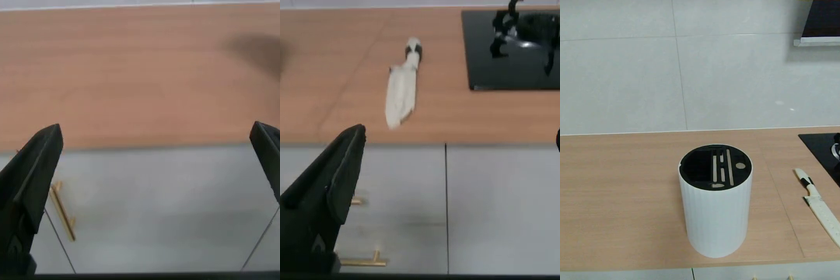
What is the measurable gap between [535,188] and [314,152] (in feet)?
1.156

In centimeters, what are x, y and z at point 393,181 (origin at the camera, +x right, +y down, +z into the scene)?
(-4.4, 7.0, 43.3)

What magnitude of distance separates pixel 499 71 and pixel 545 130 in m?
0.135

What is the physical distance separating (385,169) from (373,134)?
0.314 feet

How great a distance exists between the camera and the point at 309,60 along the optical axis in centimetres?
47.6

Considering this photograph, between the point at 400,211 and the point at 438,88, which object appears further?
the point at 400,211

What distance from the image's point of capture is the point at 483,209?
1.533 feet

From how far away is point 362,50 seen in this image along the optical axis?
48.2 centimetres

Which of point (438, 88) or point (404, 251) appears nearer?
point (438, 88)

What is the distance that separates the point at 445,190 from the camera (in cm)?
44.2

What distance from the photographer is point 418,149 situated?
14.65 inches

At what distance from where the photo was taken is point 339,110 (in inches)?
14.47

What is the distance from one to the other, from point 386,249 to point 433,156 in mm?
348

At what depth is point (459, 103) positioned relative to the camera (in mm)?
350

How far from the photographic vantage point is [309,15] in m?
0.644

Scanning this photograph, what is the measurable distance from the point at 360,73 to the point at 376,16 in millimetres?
255

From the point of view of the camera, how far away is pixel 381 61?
45.2 centimetres

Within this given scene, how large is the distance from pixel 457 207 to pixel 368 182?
0.168 metres

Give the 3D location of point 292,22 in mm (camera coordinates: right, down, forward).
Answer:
(-292, -273, 613)

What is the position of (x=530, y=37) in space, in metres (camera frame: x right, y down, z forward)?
(0.208, -0.194, 0.461)

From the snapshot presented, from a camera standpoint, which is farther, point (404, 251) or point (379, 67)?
point (404, 251)
